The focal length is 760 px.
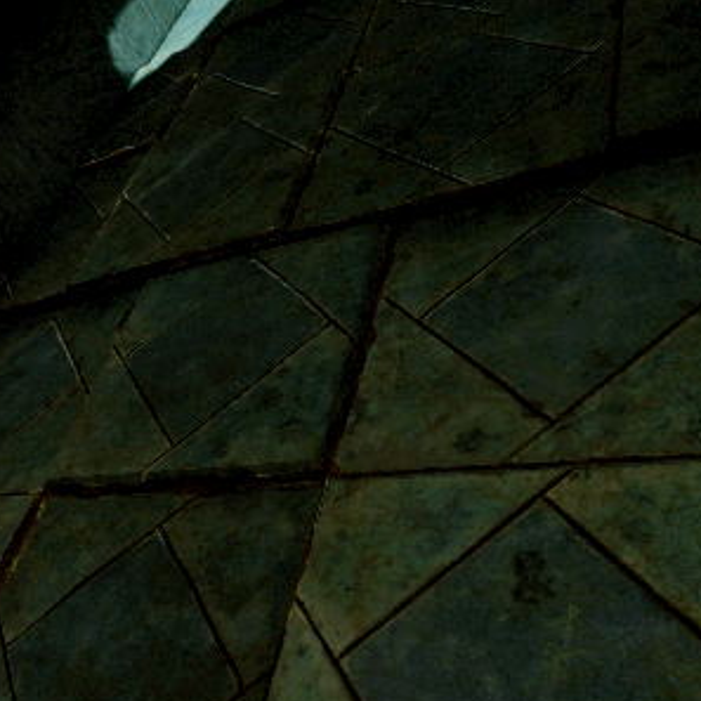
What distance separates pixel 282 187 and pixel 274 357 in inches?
25.5

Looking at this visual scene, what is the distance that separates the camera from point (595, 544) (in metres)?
1.11

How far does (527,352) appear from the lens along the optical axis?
1.46m

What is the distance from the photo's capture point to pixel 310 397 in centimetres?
158

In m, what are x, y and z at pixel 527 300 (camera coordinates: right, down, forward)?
(0.34, -0.09, 1.55)

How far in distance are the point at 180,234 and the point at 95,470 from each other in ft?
2.72

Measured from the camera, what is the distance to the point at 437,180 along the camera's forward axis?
190cm

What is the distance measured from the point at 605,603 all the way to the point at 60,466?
1.30 meters

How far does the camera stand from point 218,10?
3707 mm

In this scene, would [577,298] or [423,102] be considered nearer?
[577,298]

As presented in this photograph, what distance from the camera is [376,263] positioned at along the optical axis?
184cm

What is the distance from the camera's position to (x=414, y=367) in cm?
155

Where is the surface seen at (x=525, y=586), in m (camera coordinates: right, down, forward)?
(0.25, 0.35, 1.10)

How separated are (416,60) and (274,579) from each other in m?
1.68

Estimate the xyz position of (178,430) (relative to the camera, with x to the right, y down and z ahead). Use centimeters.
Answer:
(-40, 19, 168)

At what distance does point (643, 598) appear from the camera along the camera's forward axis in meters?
1.03

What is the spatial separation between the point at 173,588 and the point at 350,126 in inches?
57.2

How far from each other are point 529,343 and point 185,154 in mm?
1625

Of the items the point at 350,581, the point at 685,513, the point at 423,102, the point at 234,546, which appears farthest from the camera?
the point at 423,102

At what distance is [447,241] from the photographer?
70.7 inches

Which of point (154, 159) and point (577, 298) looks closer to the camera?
point (577, 298)

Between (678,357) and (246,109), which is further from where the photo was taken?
(246,109)

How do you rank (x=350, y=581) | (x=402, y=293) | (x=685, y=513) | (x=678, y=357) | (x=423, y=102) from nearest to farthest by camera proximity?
(x=685, y=513) < (x=350, y=581) < (x=678, y=357) < (x=402, y=293) < (x=423, y=102)
